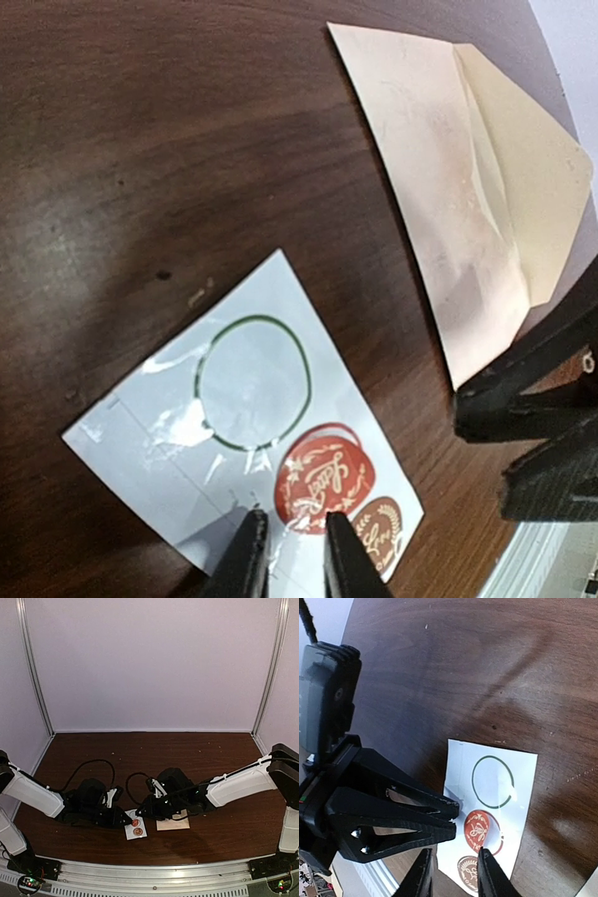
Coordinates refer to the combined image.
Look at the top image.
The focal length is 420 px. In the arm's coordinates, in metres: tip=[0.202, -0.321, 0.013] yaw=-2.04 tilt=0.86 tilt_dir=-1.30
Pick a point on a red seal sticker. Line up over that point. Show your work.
Red seal sticker: pixel (313, 481)
Going straight down, the gripper lands at: (276, 519)
Gap right in the picture ≈ 0.012 m
Gap up in the picture ≈ 0.009 m
Picture right, in the arm's axes = (cos(yaw), sin(yaw)) = (cos(-2.04), sin(-2.04)) = (-0.452, -0.892)
Picture up, in the arm's axes = (-sin(yaw), cos(yaw)) = (0.892, -0.452)
Move = gap right * picture right + gap up * picture up = 0.012 * (-0.452, -0.892) + 0.009 * (0.892, -0.452) = (0.003, -0.015) m
Target = tip + move = (0.202, -0.321) + (0.003, -0.015) = (0.205, -0.336) m
Distance to move = sqrt(0.003^2 + (-0.015)^2) = 0.015 m
Already lined up (within 0.02 m)? 0.015 < 0.02, so yes
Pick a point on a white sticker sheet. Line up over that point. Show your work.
White sticker sheet: pixel (182, 438)
Going straight down, the gripper lands at: (276, 519)
Gap right in the picture ≈ -0.026 m
Gap up in the picture ≈ 0.025 m
Picture right, in the arm's axes = (cos(yaw), sin(yaw)) = (cos(-2.04), sin(-2.04)) = (-0.452, -0.892)
Picture up, in the arm's axes = (-sin(yaw), cos(yaw)) = (0.892, -0.452)
Move = gap right * picture right + gap up * picture up = -0.026 * (-0.452, -0.892) + 0.025 * (0.892, -0.452) = (0.034, 0.012) m
Target = tip + move = (0.202, -0.321) + (0.034, 0.012) = (0.236, -0.309) m
Distance to move = sqrt(0.034^2 + 0.012^2) = 0.036 m
Already lined up (within 0.02 m)? 0.036 >= 0.02, so no
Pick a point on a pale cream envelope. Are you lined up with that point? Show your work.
Pale cream envelope: pixel (469, 213)
Going straight down, the gripper lands at: (276, 519)
Gap right in the picture ≈ 0.106 m
Gap up in the picture ≈ 0.107 m
Picture right, in the arm's axes = (cos(yaw), sin(yaw)) = (cos(-2.04), sin(-2.04)) = (-0.452, -0.892)
Picture up, in the arm's axes = (-sin(yaw), cos(yaw)) = (0.892, -0.452)
Move = gap right * picture right + gap up * picture up = 0.106 * (-0.452, -0.892) + 0.107 * (0.892, -0.452) = (0.048, -0.143) m
Target = tip + move = (0.202, -0.321) + (0.048, -0.143) = (0.250, -0.464) m
Distance to move = sqrt(0.048^2 + (-0.143)^2) = 0.151 m
Lined up (within 0.02 m)? 0.151 >= 0.02, so no
